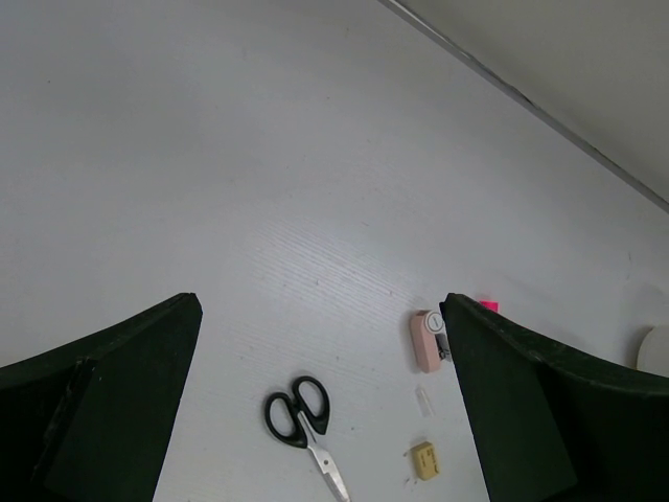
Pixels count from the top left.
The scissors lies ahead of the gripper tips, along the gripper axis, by 4.2 centimetres.
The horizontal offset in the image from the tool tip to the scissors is 2.3 centimetres left.
